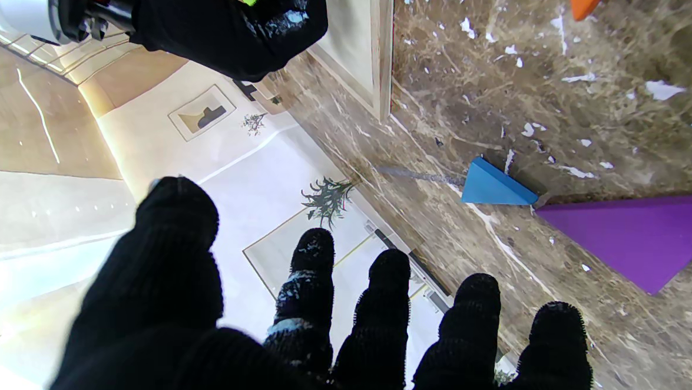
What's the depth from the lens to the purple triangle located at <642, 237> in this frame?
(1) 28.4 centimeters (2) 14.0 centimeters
(2) 14.0 centimeters
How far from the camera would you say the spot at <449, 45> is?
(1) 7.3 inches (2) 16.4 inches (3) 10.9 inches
(1) 7.3 inches
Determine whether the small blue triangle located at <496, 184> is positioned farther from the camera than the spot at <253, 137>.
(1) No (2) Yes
(1) No
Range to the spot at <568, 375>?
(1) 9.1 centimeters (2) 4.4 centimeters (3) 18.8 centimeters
(1) 9.1 centimeters
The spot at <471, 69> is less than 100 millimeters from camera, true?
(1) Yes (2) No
(2) No
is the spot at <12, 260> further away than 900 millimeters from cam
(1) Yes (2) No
(2) No
